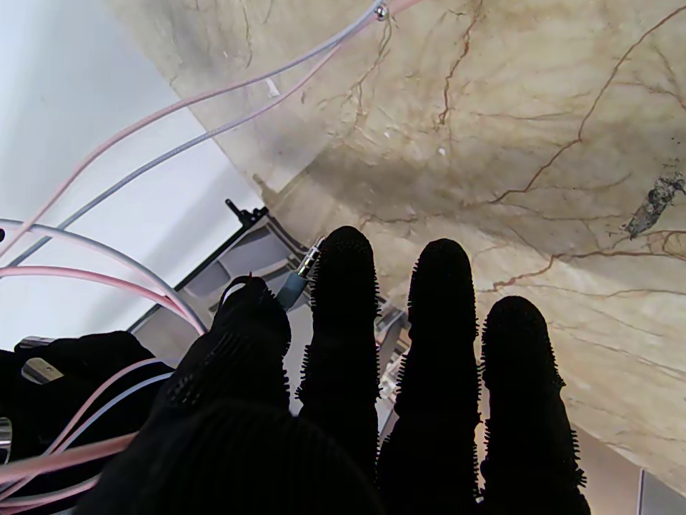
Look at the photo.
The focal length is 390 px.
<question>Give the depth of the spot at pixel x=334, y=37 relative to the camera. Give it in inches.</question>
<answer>Looks like 9.6 inches.</answer>
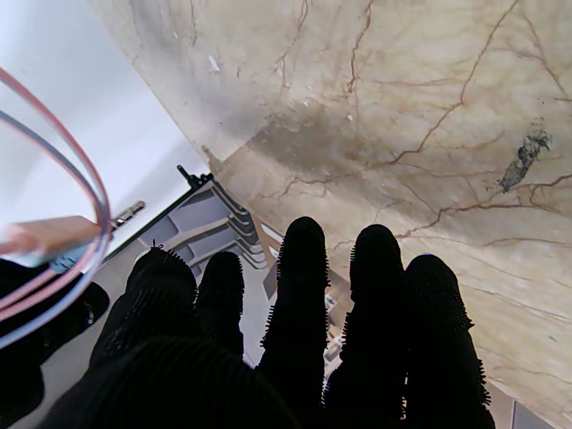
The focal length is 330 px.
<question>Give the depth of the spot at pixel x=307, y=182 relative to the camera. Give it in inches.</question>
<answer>Looks like 15.4 inches.</answer>
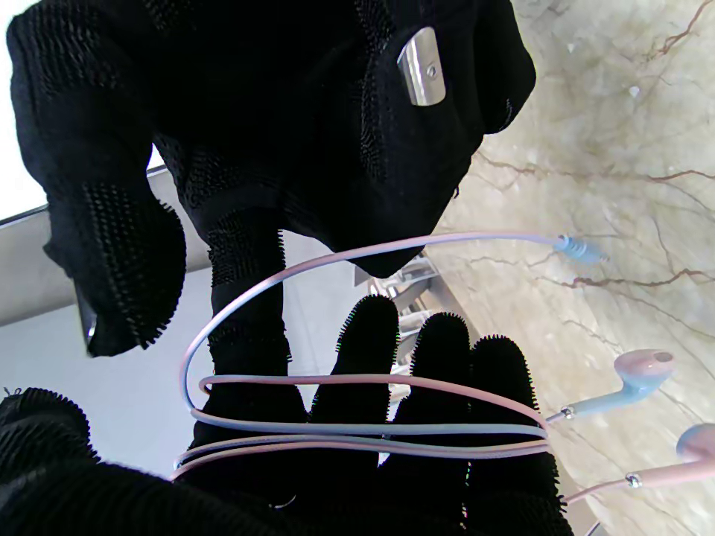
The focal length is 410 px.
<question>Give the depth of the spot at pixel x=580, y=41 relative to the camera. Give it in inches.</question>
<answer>Looks like 9.4 inches.</answer>
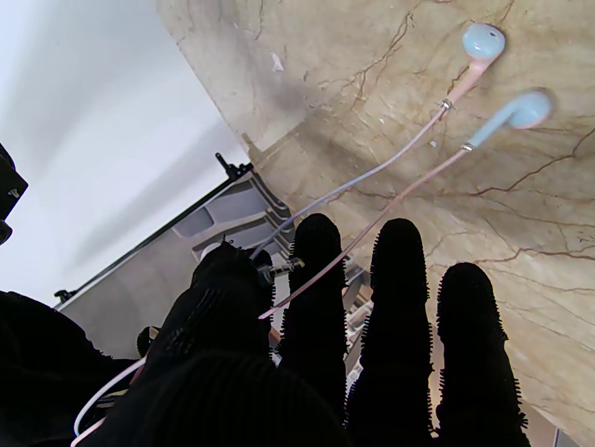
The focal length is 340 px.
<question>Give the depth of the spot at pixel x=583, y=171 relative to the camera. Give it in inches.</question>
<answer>Looks like 6.0 inches.</answer>
